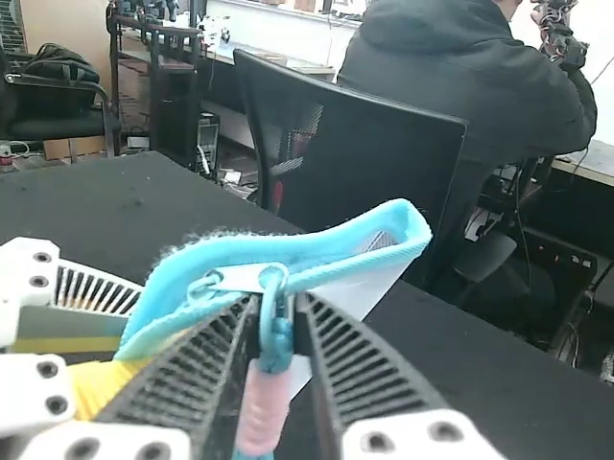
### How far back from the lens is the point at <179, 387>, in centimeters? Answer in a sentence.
The z-distance from the camera to the point at <179, 387> is 8.9 centimeters.

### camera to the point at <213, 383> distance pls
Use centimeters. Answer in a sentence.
The point at <213, 383> has a depth from the camera of 9.1 centimeters.

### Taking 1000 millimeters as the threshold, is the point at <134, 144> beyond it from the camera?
yes

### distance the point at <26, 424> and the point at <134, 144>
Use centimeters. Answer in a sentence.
The estimated distance from the point at <134, 144> to the point at <26, 424> is 204.9 centimeters.

